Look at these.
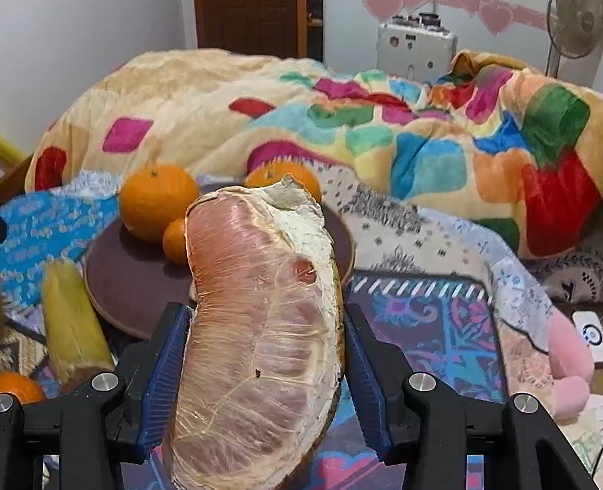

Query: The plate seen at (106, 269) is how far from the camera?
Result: around 0.237 m
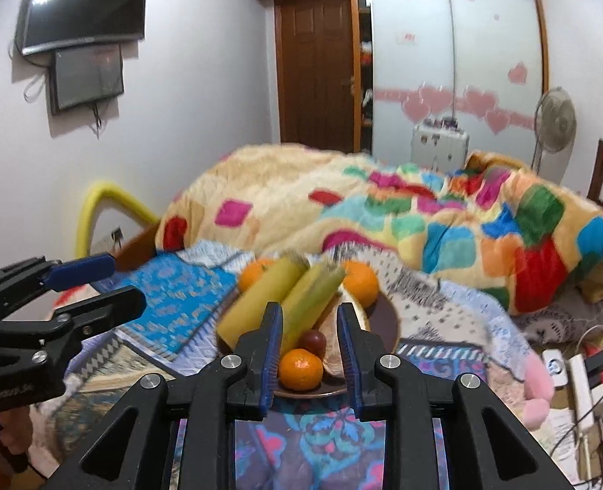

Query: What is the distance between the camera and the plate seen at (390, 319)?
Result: around 0.267 m
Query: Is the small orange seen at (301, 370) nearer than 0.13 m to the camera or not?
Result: no
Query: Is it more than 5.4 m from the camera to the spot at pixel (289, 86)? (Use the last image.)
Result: no
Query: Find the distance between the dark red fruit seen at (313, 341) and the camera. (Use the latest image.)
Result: around 0.215 m
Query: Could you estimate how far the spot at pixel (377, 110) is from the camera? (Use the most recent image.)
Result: around 1.769 m
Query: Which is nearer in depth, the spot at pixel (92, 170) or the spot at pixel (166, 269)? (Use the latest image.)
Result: the spot at pixel (166, 269)
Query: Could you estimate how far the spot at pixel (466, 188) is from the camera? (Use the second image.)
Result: around 0.856 m
